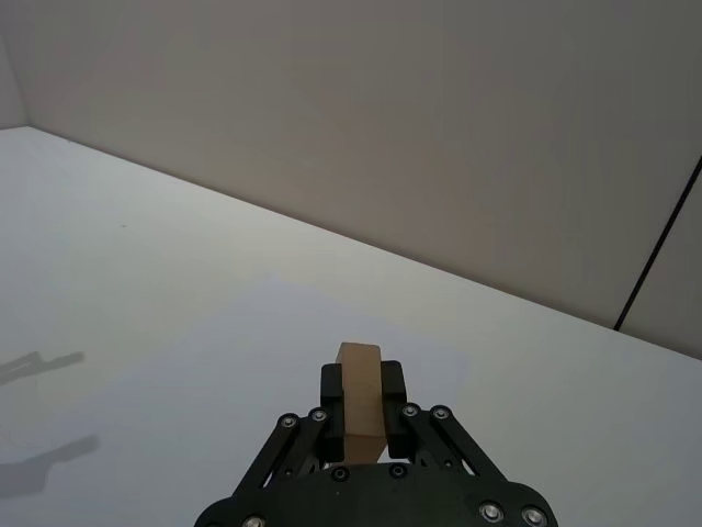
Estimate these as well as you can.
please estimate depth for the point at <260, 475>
4.7 in
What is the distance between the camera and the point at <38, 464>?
9.7 in
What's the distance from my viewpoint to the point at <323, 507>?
3.9 in
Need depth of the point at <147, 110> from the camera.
24.0 in
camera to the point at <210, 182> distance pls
24.0 in
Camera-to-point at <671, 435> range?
12.7 in
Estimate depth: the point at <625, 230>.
15.9 in
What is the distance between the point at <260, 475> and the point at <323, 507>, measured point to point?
1.0 in
